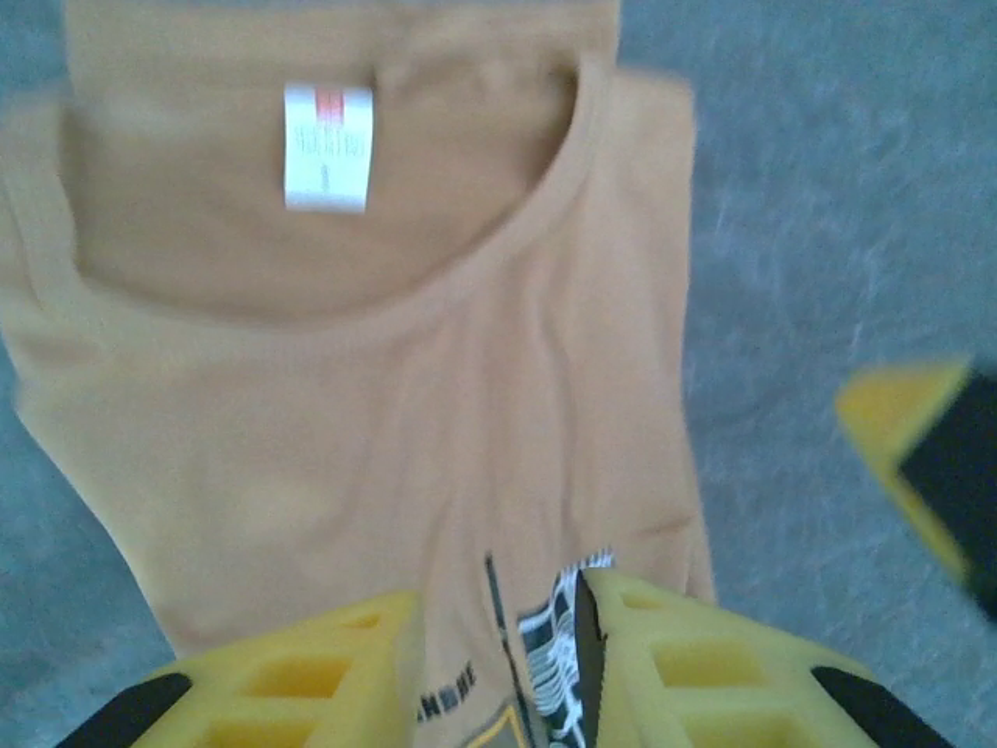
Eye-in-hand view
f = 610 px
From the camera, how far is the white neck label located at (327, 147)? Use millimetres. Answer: 193
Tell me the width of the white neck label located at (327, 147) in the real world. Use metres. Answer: 0.027
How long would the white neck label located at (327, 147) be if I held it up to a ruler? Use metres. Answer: 0.040
